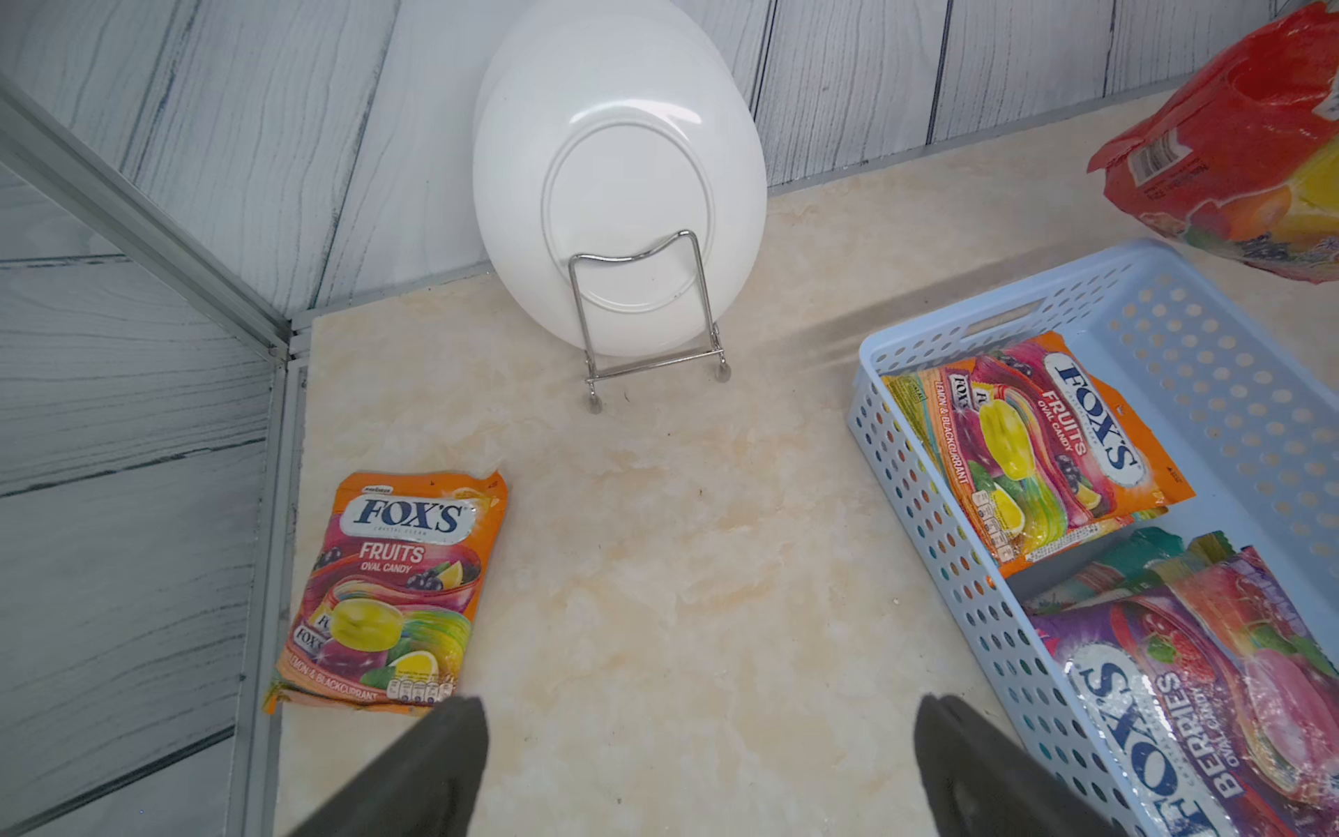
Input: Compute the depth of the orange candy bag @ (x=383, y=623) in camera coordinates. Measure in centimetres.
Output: 30.9 centimetres
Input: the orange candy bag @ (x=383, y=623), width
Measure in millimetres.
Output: 118 millimetres
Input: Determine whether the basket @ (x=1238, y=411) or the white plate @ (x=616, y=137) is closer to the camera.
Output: the white plate
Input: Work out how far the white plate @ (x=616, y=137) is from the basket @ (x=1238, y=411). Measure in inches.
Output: 17.7 inches
